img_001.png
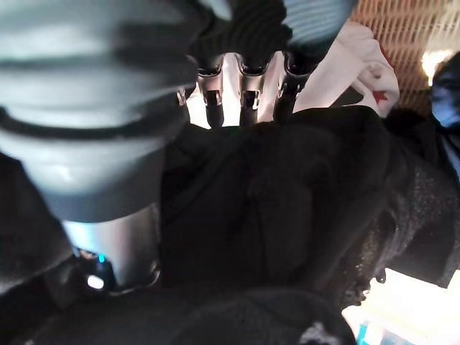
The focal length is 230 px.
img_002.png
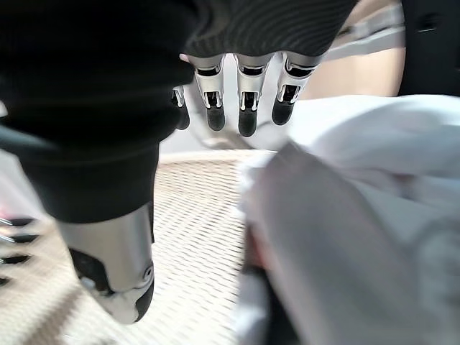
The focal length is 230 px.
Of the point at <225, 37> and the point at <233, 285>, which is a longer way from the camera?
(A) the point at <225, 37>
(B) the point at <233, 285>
B
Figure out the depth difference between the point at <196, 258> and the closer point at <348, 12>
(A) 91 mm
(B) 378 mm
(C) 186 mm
C
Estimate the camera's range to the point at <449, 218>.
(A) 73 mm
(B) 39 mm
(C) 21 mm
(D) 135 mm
D
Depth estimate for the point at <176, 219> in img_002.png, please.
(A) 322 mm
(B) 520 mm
A
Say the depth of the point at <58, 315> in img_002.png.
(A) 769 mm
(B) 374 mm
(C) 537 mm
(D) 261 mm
D
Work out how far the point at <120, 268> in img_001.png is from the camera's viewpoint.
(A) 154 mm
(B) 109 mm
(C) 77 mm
C
